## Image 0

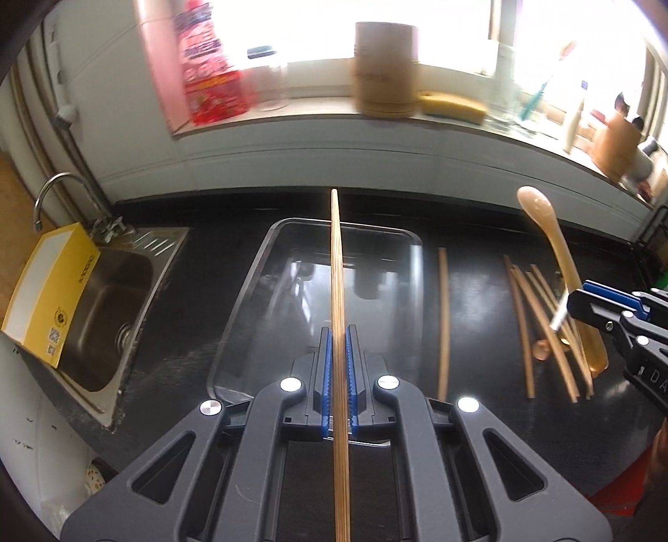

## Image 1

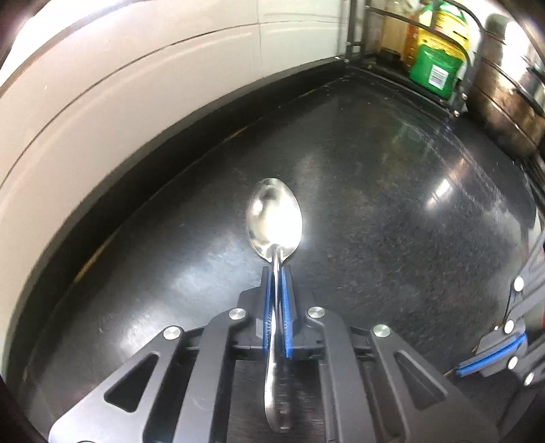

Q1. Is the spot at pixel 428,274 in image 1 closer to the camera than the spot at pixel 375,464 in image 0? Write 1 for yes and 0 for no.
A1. 1

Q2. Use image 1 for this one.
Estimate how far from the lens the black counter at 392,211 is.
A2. About 15.2 centimetres.

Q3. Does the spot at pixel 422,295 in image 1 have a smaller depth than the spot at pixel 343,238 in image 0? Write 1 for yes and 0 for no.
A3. 1

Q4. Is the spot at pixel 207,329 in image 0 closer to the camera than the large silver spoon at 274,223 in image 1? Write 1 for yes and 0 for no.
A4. 0

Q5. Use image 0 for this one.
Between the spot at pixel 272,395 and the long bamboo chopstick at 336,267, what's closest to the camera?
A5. The spot at pixel 272,395.

